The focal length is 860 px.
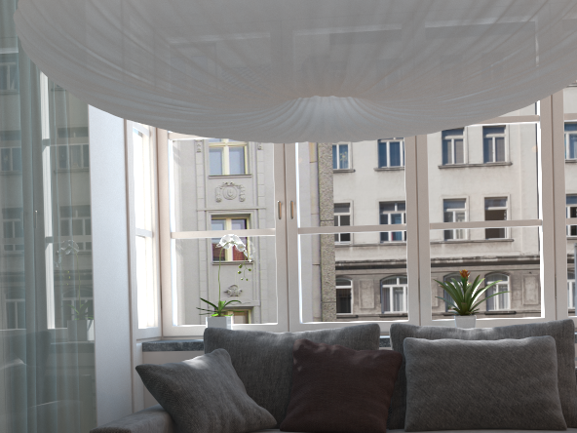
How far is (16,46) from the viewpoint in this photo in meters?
3.15

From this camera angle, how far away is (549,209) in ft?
14.3

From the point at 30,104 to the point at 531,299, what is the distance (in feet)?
182

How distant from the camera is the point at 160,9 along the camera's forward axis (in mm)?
1670

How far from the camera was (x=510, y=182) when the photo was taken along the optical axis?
57.4 m

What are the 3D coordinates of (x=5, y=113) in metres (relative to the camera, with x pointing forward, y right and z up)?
(3.03, -0.96, 0.34)

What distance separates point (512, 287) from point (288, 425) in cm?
5520

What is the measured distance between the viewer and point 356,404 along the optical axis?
3540 millimetres

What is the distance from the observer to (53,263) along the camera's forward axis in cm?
332

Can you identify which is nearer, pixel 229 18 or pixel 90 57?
pixel 229 18

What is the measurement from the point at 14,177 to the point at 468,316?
7.31 feet

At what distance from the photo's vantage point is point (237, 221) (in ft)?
208

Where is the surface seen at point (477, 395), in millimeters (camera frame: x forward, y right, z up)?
(3492, 782, -738)

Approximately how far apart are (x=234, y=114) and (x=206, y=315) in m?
61.6

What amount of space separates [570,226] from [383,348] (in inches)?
2135

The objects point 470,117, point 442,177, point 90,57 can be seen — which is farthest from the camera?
point 442,177

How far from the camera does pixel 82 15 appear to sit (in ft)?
5.78

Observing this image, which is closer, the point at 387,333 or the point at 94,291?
the point at 94,291

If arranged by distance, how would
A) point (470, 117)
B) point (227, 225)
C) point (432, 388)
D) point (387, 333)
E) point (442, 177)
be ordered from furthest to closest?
point (227, 225), point (442, 177), point (387, 333), point (432, 388), point (470, 117)

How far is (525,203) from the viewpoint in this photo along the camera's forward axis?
5684cm

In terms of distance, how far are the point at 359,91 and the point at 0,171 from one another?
1.51 m

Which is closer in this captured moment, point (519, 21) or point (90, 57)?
point (519, 21)

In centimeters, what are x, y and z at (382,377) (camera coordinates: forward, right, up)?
(363, 40, -69)
